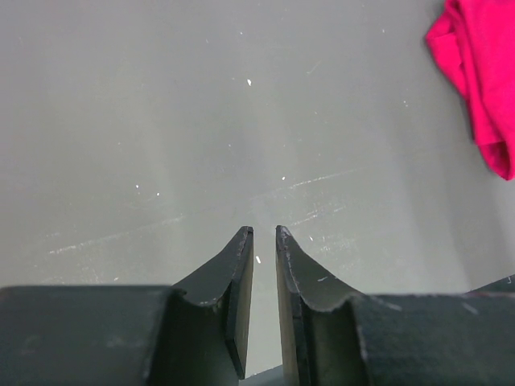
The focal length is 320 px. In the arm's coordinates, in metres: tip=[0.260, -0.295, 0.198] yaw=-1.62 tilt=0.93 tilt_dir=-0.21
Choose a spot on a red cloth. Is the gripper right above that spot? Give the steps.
Red cloth: pixel (471, 40)
Going straight down, the gripper lands at: (229, 218)
Error right in the picture ≈ 0.262 m
Error up in the picture ≈ 0.195 m
Picture right, in the arm's axes = (cos(yaw), sin(yaw)) = (cos(-1.62), sin(-1.62)) = (-0.049, -0.999)
Picture up, in the arm's axes = (-sin(yaw), cos(yaw)) = (0.999, -0.049)
Move = error right × picture right + error up × picture up = 0.262 × (-0.049, -0.999) + 0.195 × (0.999, -0.049) = (0.182, -0.271) m
New position = tip + move = (0.260, -0.295) + (0.182, -0.271) = (0.442, -0.566) m
Distance to move = √(0.182² + (-0.271)²) = 0.326 m
Lined up (within 0.02 m)? 0.326 ≥ 0.02, so no
